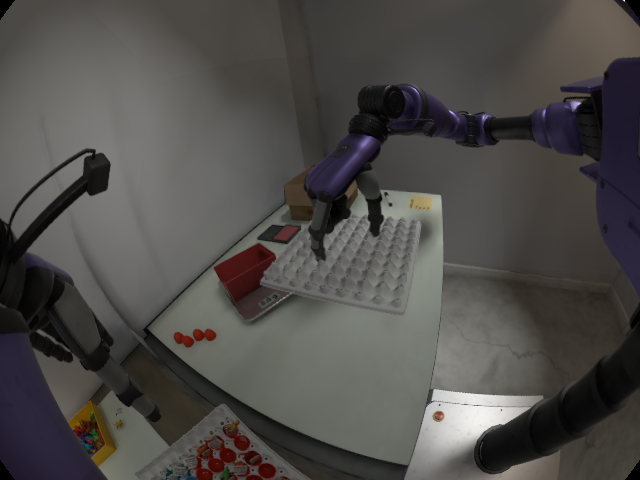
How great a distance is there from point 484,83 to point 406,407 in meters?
1.483

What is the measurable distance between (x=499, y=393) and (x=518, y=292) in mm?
850

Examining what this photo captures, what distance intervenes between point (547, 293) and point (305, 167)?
2.054 m

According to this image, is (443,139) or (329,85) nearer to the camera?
(443,139)

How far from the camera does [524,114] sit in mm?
824

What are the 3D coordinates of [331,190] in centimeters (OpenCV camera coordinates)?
(2.1, -9.1, 42.5)

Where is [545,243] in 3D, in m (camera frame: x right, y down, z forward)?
(1.598, 0.025, 1.110)

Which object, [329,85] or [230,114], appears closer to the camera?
[230,114]

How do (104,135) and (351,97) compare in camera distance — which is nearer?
(104,135)

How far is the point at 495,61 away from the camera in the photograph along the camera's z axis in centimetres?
74.7

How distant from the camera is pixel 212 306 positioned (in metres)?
0.607

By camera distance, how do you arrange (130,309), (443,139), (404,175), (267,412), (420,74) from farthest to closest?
(404,175) → (443,139) → (420,74) → (130,309) → (267,412)

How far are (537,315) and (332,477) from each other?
5.607ft

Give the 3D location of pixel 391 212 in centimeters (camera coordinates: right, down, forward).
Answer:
(29.6, -11.4, 93.3)

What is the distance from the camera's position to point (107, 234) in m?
0.423

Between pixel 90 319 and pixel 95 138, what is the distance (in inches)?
19.12

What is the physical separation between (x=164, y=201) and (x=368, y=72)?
1269 millimetres

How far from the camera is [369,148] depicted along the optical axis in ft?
1.428

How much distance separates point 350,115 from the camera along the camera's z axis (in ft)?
4.330

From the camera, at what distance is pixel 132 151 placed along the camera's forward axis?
0.451 metres

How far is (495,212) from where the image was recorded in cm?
121.9

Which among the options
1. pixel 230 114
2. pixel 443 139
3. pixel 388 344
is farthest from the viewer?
pixel 443 139

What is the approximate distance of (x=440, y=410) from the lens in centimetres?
63.4
